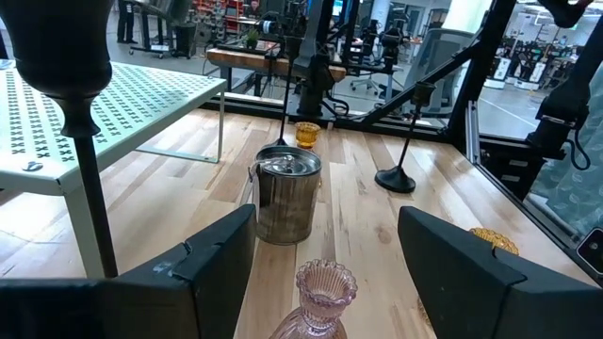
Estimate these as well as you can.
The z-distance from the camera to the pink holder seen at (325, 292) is 20.3 cm.
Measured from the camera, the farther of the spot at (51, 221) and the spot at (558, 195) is the spot at (558, 195).
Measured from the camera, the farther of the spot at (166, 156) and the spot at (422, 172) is the spot at (422, 172).
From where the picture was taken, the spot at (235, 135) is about 64.5 cm away.
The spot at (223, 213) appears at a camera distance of 40.8 cm.
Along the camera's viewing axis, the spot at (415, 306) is 31.7 cm out.
